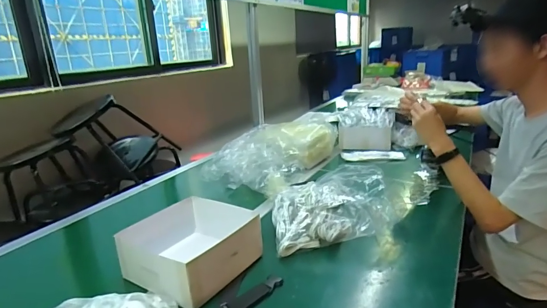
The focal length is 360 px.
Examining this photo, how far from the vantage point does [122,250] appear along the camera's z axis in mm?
676

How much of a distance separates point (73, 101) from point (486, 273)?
213.4cm

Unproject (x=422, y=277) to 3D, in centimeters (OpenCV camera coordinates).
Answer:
(28.2, 23.4, 67.7)

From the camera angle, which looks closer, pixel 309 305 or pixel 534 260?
pixel 309 305

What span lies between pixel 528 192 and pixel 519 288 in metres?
0.383

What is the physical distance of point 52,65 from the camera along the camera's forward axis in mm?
1855

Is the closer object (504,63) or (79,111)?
(504,63)

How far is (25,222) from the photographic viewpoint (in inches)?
66.59

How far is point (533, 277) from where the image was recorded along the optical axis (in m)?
0.990

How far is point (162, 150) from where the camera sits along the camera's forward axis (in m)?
2.094

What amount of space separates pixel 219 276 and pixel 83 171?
58.45 inches

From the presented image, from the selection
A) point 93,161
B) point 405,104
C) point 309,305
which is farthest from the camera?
point 93,161

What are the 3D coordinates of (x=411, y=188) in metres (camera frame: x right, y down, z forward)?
(0.398, 0.101, 1.032)

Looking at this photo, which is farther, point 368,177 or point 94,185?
point 94,185

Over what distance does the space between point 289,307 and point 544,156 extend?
0.724 meters

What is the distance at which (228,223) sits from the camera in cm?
85.3

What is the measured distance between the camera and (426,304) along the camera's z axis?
60.7 centimetres

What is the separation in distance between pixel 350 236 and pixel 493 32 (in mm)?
651

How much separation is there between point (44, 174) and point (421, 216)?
151.8 cm

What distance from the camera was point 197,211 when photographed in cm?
85.8

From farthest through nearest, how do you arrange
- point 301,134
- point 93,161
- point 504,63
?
1. point 93,161
2. point 301,134
3. point 504,63

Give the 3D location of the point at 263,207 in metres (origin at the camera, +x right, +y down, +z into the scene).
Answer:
(-0.029, 0.150, 0.994)

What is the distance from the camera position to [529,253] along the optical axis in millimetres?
978
